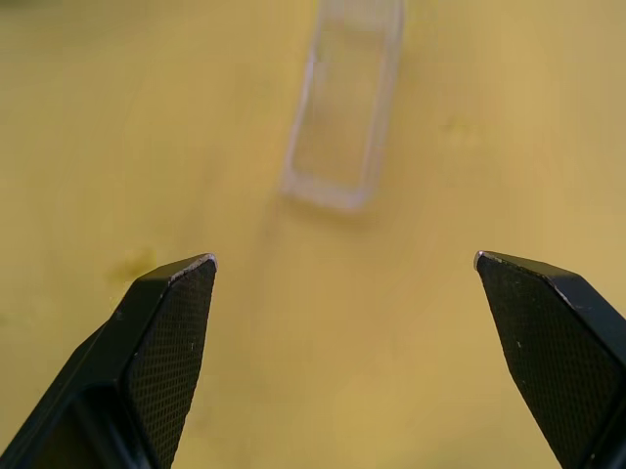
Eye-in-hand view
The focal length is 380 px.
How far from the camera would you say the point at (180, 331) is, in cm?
about 7.6 cm
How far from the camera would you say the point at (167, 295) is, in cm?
about 7.0 cm
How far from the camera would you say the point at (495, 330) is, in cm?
about 10.4 cm
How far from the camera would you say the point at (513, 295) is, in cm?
about 8.5 cm
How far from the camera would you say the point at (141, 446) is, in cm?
about 6.1 cm
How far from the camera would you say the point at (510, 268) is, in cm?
about 8.6 cm
